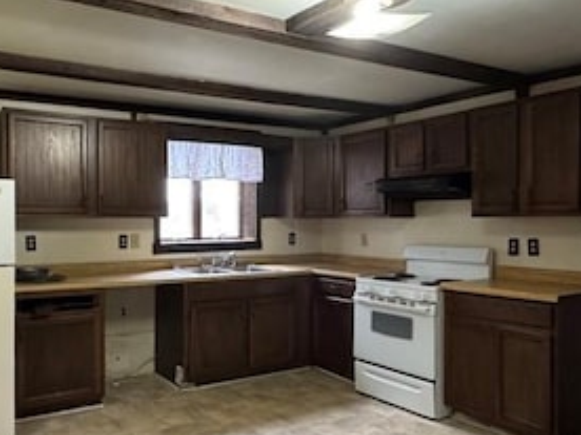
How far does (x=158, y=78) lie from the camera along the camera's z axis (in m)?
3.75

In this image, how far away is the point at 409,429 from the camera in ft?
11.7

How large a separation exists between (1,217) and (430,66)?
2.66m

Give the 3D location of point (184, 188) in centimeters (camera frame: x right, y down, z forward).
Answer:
(-96, -26, 503)

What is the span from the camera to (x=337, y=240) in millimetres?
5718

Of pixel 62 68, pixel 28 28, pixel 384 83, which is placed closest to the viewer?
pixel 28 28

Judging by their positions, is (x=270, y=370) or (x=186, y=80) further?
(x=270, y=370)

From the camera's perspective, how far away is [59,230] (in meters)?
4.27

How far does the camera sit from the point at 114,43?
3.04 m

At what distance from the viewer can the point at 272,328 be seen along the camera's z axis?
465cm

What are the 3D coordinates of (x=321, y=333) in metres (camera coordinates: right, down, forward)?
(0.24, 0.98, 4.82)

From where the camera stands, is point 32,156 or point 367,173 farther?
point 367,173

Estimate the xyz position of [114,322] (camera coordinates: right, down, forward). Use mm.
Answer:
(-1420, 846, 4462)

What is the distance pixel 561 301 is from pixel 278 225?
288 centimetres

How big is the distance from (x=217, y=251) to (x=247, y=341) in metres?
1.00

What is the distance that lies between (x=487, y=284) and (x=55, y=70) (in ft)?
10.1

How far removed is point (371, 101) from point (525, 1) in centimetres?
218

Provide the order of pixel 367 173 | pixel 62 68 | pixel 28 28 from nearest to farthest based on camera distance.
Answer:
pixel 28 28, pixel 62 68, pixel 367 173

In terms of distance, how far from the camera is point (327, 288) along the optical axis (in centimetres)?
477

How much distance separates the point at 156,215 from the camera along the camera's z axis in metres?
4.48

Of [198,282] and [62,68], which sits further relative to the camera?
[198,282]

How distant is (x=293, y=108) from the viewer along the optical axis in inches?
190

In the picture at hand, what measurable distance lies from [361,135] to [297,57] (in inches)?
65.0
